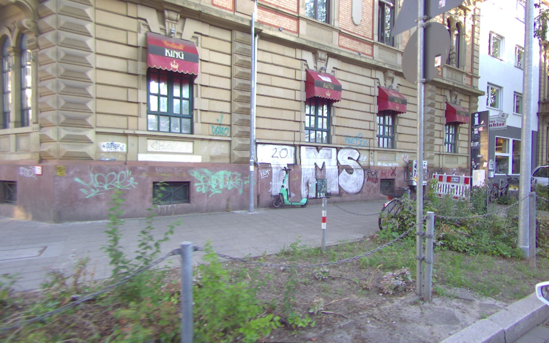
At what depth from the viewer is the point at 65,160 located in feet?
19.7

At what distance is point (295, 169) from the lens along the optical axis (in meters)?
9.07

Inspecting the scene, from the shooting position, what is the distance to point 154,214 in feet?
22.4

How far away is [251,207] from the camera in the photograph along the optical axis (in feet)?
26.6

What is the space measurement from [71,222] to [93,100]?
259cm

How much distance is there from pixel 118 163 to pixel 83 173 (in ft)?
2.31

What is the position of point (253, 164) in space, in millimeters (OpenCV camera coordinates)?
(-690, -256, 8252)

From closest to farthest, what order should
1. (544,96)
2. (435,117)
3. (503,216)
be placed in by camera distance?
(503,216), (435,117), (544,96)

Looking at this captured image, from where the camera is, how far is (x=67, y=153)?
6.00 meters

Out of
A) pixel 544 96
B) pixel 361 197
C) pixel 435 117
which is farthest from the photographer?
pixel 544 96

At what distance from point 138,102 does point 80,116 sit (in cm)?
124

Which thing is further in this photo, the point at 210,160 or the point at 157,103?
the point at 210,160

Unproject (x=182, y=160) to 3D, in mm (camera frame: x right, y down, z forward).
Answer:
(-2419, -316, 7212)

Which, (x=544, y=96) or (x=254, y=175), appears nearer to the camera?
(x=254, y=175)

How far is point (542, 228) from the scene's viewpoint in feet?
18.2

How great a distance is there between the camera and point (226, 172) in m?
7.80

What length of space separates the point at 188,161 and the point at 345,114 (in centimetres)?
599

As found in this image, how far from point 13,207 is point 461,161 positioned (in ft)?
58.2

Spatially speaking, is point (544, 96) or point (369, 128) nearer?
point (369, 128)

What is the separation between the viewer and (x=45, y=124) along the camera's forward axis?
6011 millimetres

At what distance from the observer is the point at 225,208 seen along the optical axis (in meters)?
7.76

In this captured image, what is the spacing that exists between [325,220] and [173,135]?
431 cm

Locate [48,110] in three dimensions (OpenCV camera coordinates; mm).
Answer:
(-4771, -1271, 5896)
